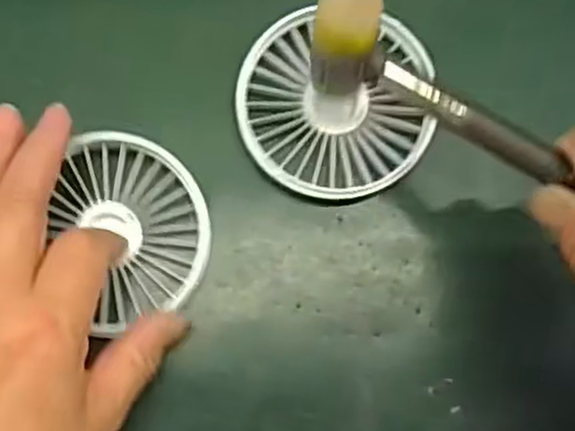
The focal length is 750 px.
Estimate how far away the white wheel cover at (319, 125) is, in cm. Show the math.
Opposite edges: (234, 118), (434, 119)
Real size ≈ 8.9 cm
Size in pixels = √((434 − 234)² + (119 − 118)²) = 200 px
Depth = focal length × real size ÷ size in pixels = 750 × 8.9 ÷ 200 = 33.4 cm
